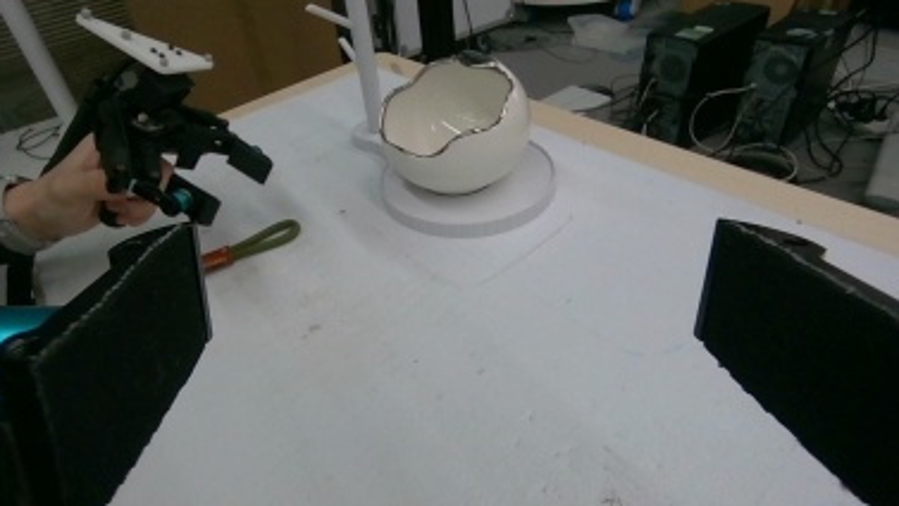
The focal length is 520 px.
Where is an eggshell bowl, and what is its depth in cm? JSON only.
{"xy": [454, 118], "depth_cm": 50.1}
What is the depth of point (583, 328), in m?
0.352
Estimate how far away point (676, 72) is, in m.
1.510
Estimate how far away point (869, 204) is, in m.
1.253
